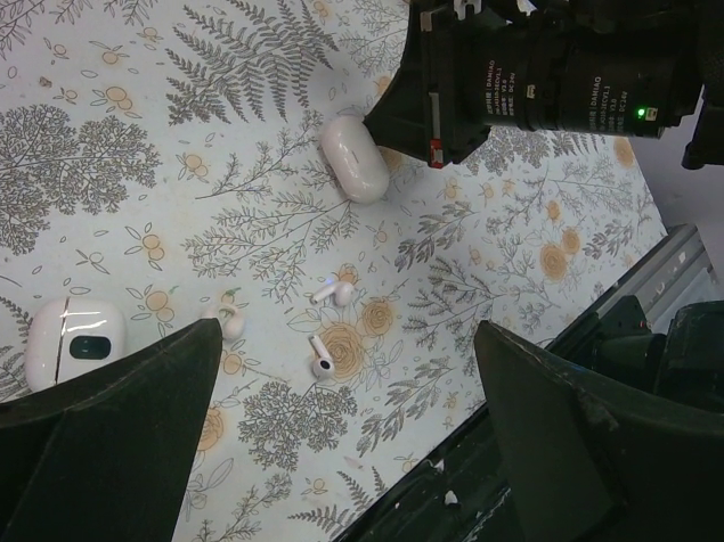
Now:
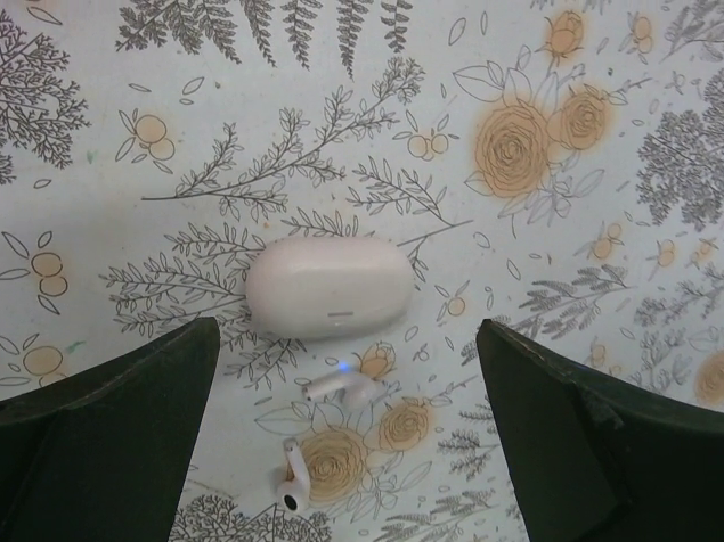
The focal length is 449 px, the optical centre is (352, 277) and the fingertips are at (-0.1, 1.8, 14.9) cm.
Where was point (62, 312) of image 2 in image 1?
[163, 269]
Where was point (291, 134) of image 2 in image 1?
[265, 154]
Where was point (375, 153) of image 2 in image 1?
[310, 157]
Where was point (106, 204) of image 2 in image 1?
[177, 203]
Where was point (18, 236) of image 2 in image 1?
[134, 227]
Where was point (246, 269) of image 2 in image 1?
[260, 230]
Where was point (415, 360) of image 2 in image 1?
[369, 272]
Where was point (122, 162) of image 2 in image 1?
[182, 180]
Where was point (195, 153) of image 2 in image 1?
[218, 170]
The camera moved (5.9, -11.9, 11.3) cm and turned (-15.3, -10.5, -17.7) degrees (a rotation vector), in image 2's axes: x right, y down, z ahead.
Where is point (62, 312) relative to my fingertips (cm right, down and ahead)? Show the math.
Match in image 1: (163, 269)
Lens distortion: small
Corrected for the turn = (163, 269) rotated by (15.3, 10.5, 17.7) degrees = (275, 105)
Parallax in x = 275 - 62 = 213 px
Pixels from centre = 275 - 352 = -77 px
Depth = (focal length * move right - pixels from centre * move ahead) / parallax = (449 * 5.9 - (-77) * 11.3) / 213 = (2649.1 - (-870.1)) / 213 = 3519.2 / 213 = 16.5 cm
Right of the camera = (x - centre x) * depth / focal length = (62 - 352) * 16.5 / 449 = -10.7 cm
Down from the camera = (y - centre y) * depth / focal length = (312 - 277) * 16.5 / 449 = 1.3 cm
From the fingertips = (right, down, depth) - fingertips = (-10.7, 1.3, 16.5) - (-0.1, 1.8, 14.9) = (-10.6, -0.5, 1.6) cm
Is that point where the fingertips would close? no
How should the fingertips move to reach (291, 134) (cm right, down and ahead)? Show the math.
Match in image 1: (265, 154)
Lens distortion: small
Corrected for the turn = (265, 154) rotated by (15.3, 10.5, 17.7) degrees = (408, 4)
Parallax in y = 4 - 134 = -130 px
Pixels from centre = 4 - 277 = -273 px
Depth = (focal length * move down - pixels from centre * move ahead) / parallax = (449 * (-11.9) - (-273) * 11.3) / (-130) = (-5343.1 - (-3084.9)) / (-130) = -2258.2 / (-130) = 17.4 cm
Right of the camera = (x - centre x) * depth / focal length = (291 - 352) * 17.4 / 449 = -2.4 cm
Down from the camera = (y - centre y) * depth / focal length = (134 - 277) * 17.4 / 449 = -5.5 cm
From the fingertips = (right, down, depth) - fingertips = (-2.4, -5.5, 17.4) - (-0.1, 1.8, 14.9) = (-2.3, -7.3, 2.5) cm
Is that point where the fingertips would close? no
